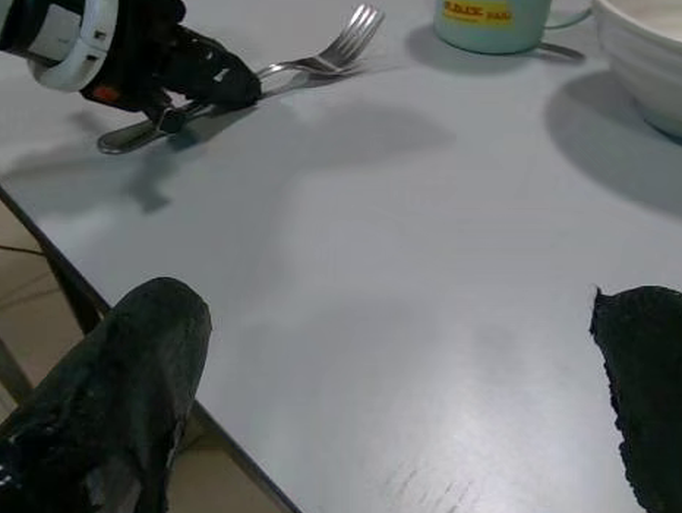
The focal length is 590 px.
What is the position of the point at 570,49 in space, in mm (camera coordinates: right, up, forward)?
(155, 140, 400)

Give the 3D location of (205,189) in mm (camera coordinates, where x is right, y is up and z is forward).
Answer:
(-67, 33, 299)

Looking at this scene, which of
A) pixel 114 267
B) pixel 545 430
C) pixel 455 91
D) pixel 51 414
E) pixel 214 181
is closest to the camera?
pixel 51 414

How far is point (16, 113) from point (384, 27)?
24.6 cm

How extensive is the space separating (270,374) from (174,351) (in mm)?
137

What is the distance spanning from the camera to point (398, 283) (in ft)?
0.82

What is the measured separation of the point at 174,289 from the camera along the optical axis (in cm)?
9.4

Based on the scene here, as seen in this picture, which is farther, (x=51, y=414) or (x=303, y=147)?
(x=303, y=147)

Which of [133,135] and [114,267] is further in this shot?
[133,135]

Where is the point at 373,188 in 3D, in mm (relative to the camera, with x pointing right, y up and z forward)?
(16, 34, 297)

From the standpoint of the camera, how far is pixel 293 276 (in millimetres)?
255

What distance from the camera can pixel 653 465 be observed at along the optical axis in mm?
80

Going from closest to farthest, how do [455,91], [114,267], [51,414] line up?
[51,414] < [114,267] < [455,91]

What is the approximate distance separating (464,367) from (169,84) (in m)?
0.20

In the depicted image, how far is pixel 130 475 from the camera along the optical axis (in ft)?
0.22

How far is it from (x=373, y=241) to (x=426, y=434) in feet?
0.32

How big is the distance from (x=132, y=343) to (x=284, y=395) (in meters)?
0.14

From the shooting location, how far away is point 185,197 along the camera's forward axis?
0.969ft

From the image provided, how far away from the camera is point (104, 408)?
66 millimetres

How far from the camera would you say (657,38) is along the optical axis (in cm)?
26.3

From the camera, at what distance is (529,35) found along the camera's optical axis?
1.278 ft

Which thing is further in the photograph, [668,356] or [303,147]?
[303,147]

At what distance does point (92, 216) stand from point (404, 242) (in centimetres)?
14.8
